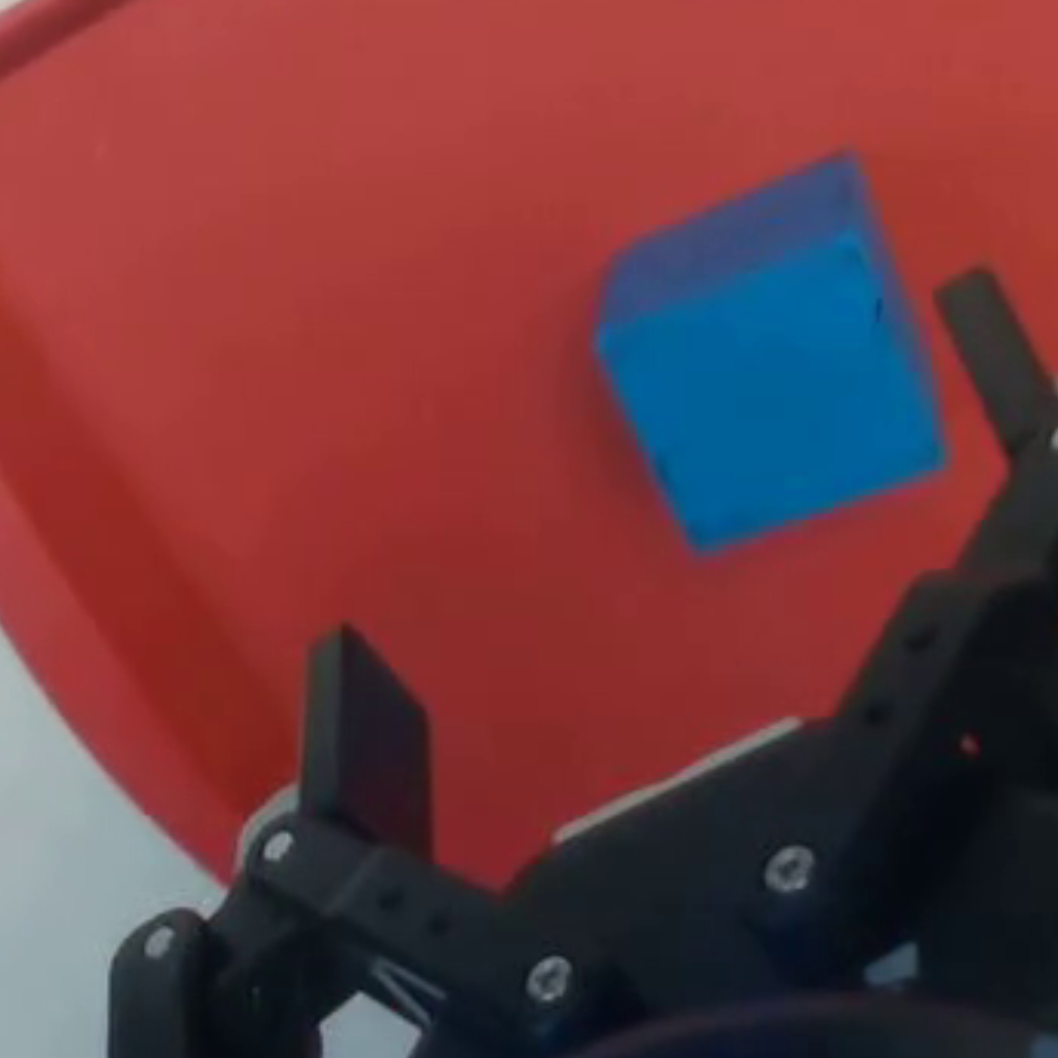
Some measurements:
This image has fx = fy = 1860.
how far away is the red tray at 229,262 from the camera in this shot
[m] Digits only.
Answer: 0.392
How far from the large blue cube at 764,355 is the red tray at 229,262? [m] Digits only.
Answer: 0.121
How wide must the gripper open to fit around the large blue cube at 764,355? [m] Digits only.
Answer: 0.052
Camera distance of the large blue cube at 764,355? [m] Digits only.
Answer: 0.333
